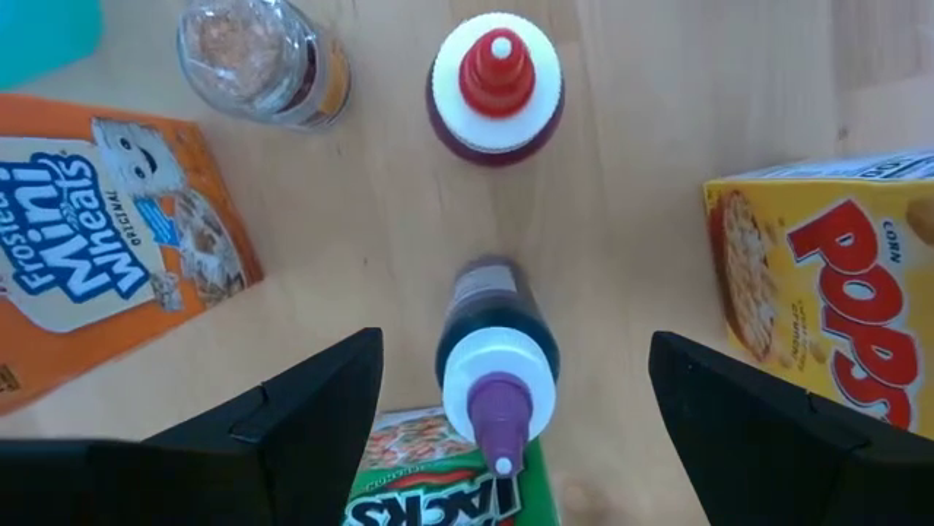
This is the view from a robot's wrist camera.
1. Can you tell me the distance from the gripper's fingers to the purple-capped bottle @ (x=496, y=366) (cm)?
It's 0.6 centimeters.
